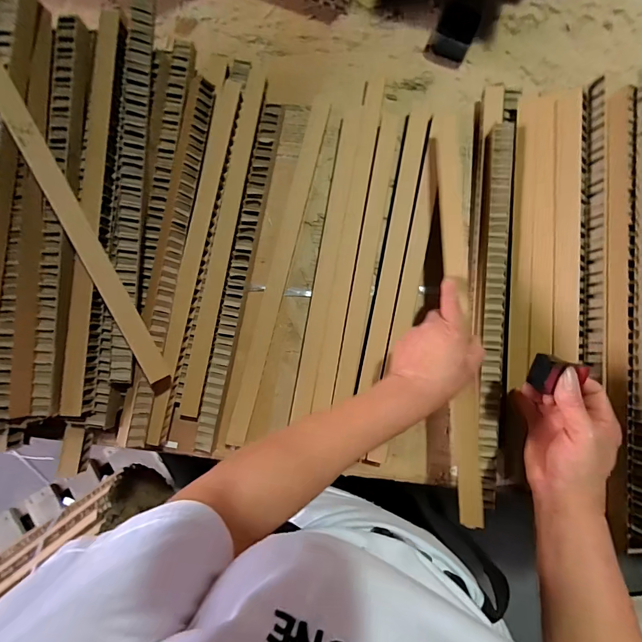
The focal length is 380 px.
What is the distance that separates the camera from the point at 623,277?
408 millimetres

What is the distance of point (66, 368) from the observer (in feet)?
1.475

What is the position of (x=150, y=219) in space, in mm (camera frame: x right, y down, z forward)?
(-236, -140, 528)

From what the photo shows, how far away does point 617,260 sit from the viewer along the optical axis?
415mm

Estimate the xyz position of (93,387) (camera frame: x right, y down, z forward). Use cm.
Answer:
(-27.7, 8.1, 46.6)

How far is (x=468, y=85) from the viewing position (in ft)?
1.839

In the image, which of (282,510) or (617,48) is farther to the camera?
(617,48)

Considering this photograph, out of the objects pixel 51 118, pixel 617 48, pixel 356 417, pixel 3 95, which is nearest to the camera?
pixel 356 417

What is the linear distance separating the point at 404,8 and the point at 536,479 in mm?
667

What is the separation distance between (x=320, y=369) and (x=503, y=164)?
1.163 feet

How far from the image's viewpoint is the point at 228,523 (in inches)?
11.28

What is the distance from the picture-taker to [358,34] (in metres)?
0.579

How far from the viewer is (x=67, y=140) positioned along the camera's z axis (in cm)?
48.4

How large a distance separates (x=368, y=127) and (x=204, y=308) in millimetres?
339

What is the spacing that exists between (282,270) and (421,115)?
0.962 feet

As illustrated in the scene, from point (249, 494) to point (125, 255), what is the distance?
1.072 ft

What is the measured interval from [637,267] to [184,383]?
546mm

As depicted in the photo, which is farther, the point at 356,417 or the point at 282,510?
the point at 356,417

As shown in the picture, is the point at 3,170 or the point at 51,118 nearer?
the point at 3,170

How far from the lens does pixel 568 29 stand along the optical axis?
21.99 inches

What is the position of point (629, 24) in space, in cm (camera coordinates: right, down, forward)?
(44.5, -42.7, 55.2)

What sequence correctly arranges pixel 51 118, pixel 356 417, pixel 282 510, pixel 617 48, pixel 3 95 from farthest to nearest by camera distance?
pixel 617 48 → pixel 51 118 → pixel 3 95 → pixel 356 417 → pixel 282 510

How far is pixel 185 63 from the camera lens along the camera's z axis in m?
0.531
